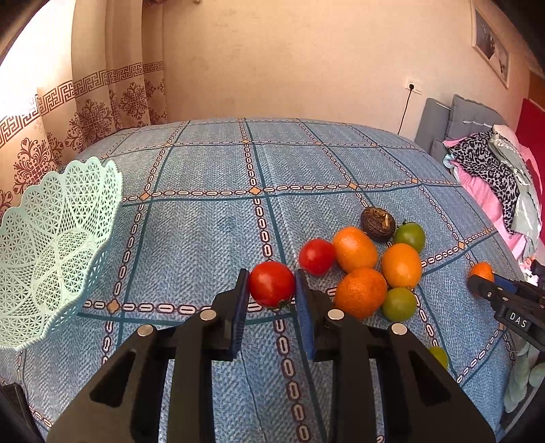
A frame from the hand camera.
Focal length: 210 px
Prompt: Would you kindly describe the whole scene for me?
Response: A pair of dark gripper fingers is at a round red item, with more red, orange, green and brown round items grouped to the right. A white bowl sits on the left, and everything rests on a blue checked cloth. Behind are a patterned curtain, a pale wall and some fabric items, and another dark gripper is partly visible at the right edge.

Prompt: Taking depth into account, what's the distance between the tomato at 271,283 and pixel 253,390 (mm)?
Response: 73 mm

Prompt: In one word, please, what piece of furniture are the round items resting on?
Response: Table

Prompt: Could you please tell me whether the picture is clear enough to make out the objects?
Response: Yes, the picture is well lit and clear enough to make out the objects.

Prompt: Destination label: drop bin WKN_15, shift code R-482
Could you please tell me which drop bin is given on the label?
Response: Drop bin WKN_15

